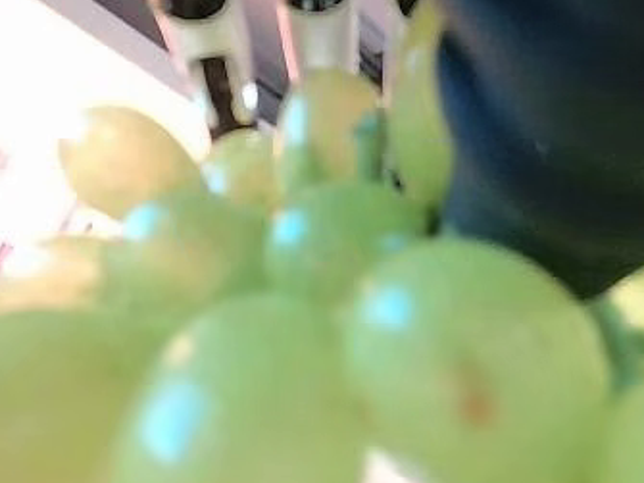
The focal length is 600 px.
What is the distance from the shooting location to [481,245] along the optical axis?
6.6 centimetres

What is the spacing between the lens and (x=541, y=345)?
2.31 inches

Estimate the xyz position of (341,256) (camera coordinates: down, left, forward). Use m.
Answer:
(0.002, -0.002, 0.074)

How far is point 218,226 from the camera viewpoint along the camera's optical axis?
0.078m

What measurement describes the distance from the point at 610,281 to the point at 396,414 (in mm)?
28

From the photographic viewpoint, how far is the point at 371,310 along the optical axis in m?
0.060

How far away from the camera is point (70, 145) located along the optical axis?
0.107 m

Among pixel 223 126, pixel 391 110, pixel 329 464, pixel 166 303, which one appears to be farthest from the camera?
pixel 223 126

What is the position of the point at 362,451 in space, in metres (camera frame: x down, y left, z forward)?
(0.017, -0.003, 0.049)

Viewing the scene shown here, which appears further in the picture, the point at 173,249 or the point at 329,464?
the point at 173,249

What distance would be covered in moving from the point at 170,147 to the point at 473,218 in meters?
0.067

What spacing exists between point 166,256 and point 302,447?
0.034m

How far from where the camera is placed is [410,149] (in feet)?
0.280

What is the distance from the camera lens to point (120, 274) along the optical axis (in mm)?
70

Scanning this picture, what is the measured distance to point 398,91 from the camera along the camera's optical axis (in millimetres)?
85

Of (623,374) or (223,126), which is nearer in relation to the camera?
(623,374)

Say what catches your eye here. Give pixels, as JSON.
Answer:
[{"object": "grapes", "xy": [314, 424]}]
